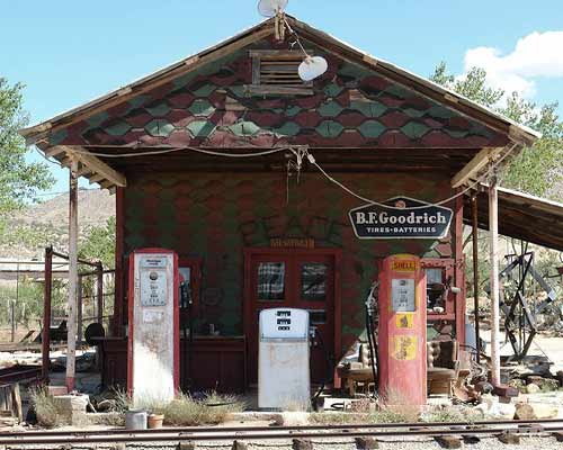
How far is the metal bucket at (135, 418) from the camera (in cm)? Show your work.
Opposite edges: (124, 420), (147, 420)
Physical size ≈ 29.6 cm
Apparent size = 147 - 124 = 23 px
Focal length ≈ 830 px
Distance = focal length * physical size / apparent size = 830 * 29.6 / 23 = 1068.2 cm
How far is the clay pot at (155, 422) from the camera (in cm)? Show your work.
Opposite edges: (147, 421), (163, 421)
Physical size ≈ 21.1 cm
Apparent size = 163 - 147 = 16 px
Distance = focal length * physical size / apparent size = 830 * 21.1 / 16 = 1094.6 cm
